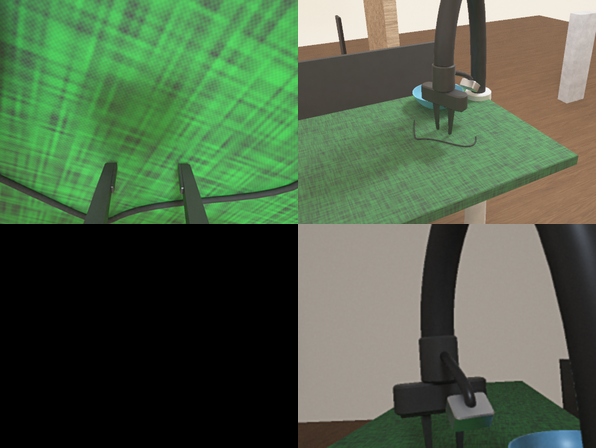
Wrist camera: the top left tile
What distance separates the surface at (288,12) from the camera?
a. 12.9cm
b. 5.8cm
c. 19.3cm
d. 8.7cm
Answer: d. 8.7cm
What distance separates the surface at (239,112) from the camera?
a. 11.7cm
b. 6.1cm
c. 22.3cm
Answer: a. 11.7cm
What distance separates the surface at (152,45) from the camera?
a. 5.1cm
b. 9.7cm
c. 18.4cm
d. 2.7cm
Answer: b. 9.7cm
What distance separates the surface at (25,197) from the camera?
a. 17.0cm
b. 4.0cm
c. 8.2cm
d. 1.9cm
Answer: a. 17.0cm
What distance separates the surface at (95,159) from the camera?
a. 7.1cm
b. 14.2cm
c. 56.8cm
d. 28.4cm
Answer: b. 14.2cm
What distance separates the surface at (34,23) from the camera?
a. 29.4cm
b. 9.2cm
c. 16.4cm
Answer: b. 9.2cm
